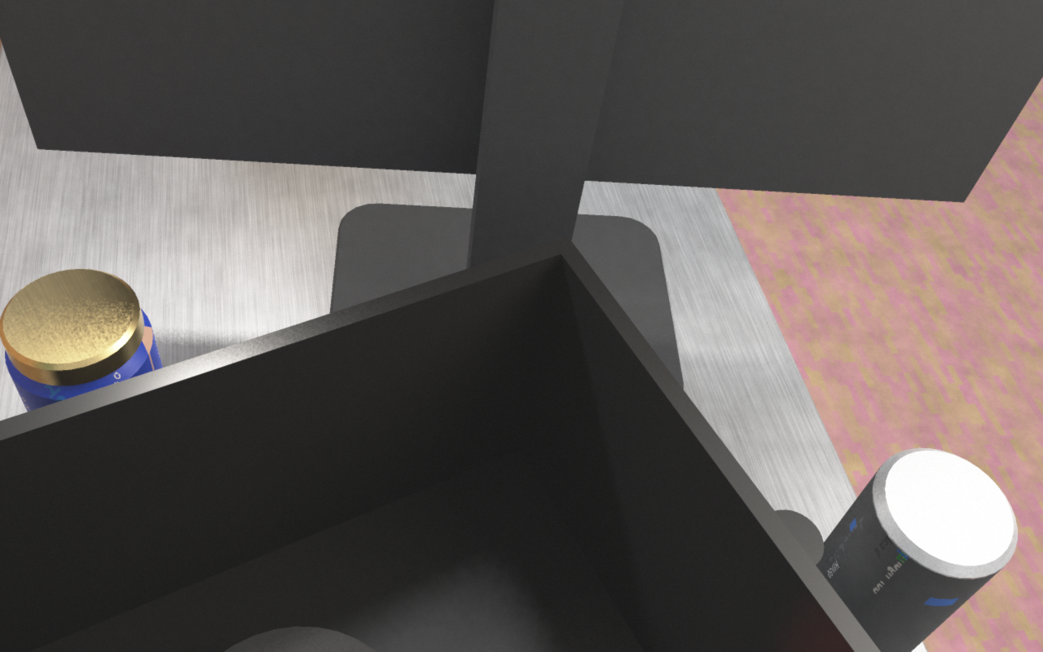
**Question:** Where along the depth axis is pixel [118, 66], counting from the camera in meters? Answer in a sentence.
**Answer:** I'd say 0.492m.

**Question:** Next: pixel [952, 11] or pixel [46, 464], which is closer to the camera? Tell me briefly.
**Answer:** Going with pixel [46, 464].

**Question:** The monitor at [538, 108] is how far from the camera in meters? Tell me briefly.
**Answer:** Estimated at 0.489m.

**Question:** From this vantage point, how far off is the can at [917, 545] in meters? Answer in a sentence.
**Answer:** Its depth is about 0.438m.

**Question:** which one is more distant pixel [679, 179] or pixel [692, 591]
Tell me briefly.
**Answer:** Pixel [679, 179], I'd say.

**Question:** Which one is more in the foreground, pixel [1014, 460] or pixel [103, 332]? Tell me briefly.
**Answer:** pixel [103, 332]

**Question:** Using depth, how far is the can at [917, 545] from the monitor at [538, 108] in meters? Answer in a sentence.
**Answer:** It's about 0.265m.

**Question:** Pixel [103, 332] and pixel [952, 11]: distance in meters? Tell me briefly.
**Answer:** Looks like 0.420m.

